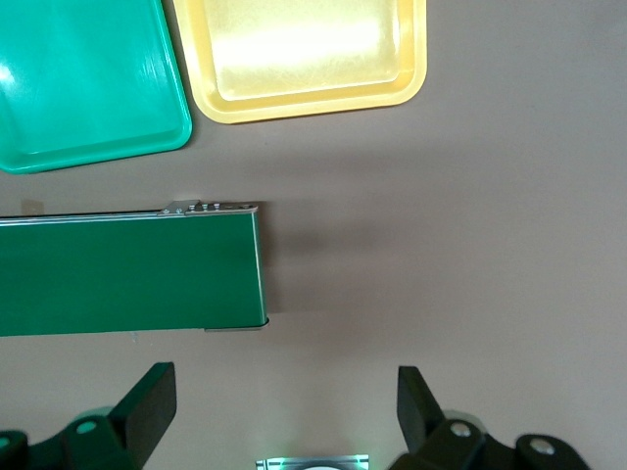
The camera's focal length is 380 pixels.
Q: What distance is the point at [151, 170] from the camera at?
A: Roughly 0.485 m.
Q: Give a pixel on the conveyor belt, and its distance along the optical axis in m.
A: [128, 275], 0.455 m
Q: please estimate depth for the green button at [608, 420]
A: Green button not visible.
